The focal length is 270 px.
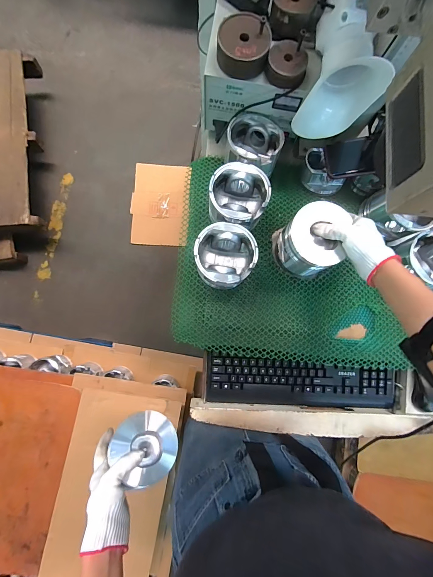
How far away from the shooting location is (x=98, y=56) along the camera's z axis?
58.43 inches

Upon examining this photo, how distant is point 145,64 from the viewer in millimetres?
1531

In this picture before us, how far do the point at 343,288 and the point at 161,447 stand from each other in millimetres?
463

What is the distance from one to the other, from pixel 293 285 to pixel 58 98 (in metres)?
1.656

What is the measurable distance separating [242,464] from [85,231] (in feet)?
4.163

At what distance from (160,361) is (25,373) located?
1.458 ft

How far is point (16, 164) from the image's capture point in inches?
44.94

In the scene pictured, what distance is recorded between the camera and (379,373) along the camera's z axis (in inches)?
25.00

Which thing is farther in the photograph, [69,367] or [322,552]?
[69,367]

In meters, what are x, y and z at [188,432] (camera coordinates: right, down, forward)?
(-0.080, 0.412, 0.773)

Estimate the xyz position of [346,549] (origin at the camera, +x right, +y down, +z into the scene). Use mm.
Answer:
(95, 192, 198)

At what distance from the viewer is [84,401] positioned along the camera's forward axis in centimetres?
80.8

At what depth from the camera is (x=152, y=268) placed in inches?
53.58

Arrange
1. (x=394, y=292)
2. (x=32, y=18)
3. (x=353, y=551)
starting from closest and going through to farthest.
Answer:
(x=353, y=551)
(x=394, y=292)
(x=32, y=18)

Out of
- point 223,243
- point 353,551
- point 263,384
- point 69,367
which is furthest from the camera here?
point 69,367

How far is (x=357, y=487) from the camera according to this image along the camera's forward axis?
110.5cm

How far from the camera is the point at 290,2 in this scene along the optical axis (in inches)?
17.87

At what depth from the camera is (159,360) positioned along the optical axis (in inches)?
41.65

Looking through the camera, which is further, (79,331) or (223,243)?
(79,331)

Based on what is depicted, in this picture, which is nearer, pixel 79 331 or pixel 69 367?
pixel 69 367

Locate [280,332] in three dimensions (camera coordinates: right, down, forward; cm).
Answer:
(13.0, 9.0, 55.3)

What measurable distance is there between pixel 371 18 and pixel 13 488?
121.6 cm

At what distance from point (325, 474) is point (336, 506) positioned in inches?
9.94
